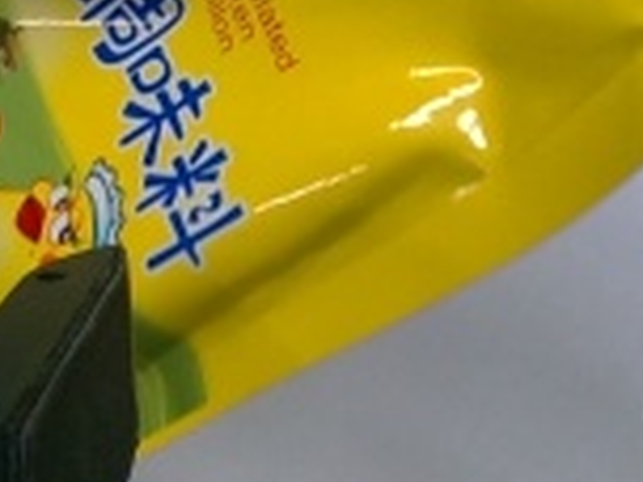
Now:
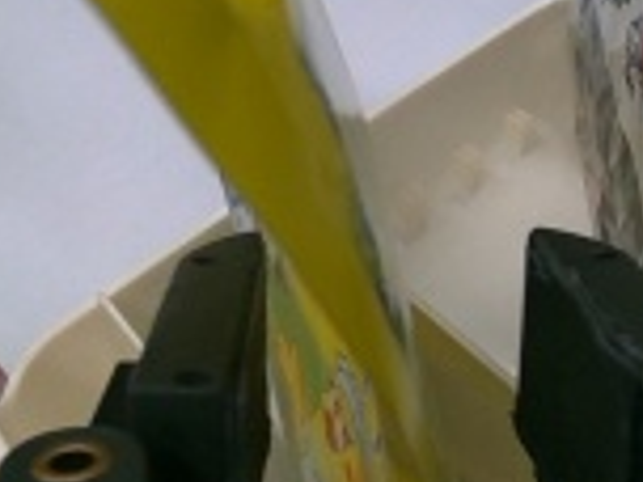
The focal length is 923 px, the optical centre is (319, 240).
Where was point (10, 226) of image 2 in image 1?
[480, 447]
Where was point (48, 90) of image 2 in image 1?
hidden
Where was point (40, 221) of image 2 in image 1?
[519, 441]
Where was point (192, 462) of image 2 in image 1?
on the gripper
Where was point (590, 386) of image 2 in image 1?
on the gripper
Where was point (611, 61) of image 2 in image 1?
out of view
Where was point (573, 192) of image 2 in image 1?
out of view
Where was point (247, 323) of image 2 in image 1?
on the gripper
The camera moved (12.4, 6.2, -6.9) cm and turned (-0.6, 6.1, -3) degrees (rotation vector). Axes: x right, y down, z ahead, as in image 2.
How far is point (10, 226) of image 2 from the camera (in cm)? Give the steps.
Same point in image 1: (480, 447)
Lens distortion: small
With the camera's turn undone = (480, 447) rotated by (0.6, -6.1, 3) degrees = (369, 440)
Shift in x = 369 − 10 = 359 px
Pixels from centre = 369 − 319 = 50 px
Depth = (focal length × move right − pixels from centre × move ahead) / shift = (923 × 12.4 − 50 × (-6.9)) / 359 = (11445.2 − (-345)) / 359 = 11790.2 / 359 = 32.8 cm
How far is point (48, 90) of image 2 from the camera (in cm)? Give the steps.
Same point in image 1: hidden, so can't triangulate
Estimated depth ≈ 37.2 cm
